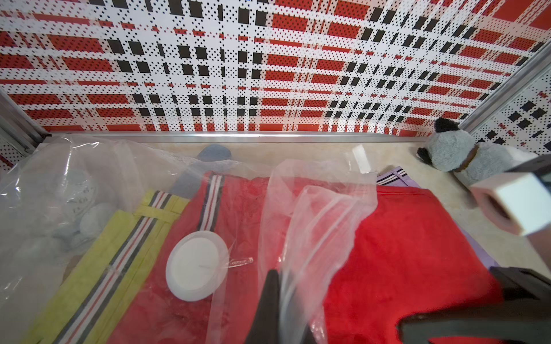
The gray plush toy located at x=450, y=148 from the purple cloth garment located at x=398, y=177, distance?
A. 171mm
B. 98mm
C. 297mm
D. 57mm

A

